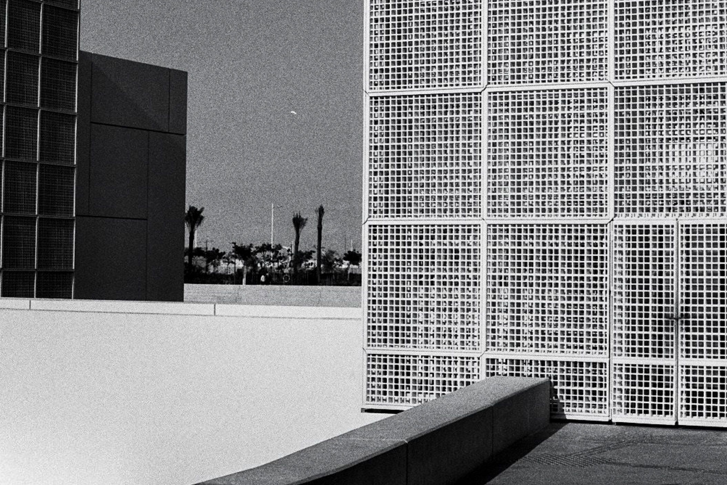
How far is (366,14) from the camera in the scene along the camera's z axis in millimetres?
13265

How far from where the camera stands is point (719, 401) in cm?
1198

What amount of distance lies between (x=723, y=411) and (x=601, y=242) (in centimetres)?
208

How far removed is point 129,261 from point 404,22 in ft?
81.0

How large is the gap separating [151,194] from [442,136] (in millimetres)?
26263

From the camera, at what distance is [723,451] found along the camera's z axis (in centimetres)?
1064

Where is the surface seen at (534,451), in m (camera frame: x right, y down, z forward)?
(1.49, 1.82, 10.47)

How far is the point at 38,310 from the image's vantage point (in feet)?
65.3

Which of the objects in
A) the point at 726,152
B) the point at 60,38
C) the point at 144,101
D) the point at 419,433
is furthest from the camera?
the point at 144,101

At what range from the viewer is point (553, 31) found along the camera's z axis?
12.7m

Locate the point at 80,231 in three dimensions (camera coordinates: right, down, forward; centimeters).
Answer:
(-820, -32, 3441)

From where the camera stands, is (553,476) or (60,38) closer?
(553,476)

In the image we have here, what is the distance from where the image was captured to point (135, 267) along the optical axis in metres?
36.8

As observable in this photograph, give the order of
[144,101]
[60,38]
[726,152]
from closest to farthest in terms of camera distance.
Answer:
1. [726,152]
2. [60,38]
3. [144,101]

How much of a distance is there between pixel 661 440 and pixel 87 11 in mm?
25197

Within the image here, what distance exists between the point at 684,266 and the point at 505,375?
7.37 feet

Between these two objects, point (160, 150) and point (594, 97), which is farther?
point (160, 150)

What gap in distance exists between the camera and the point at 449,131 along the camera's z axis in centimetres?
1310

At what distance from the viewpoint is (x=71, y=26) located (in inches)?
1251

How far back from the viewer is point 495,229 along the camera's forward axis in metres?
13.0

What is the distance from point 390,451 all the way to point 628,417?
5.44 m

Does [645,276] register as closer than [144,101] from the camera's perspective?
Yes

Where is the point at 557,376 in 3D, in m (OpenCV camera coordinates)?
(2.06, 1.42, 12.72)
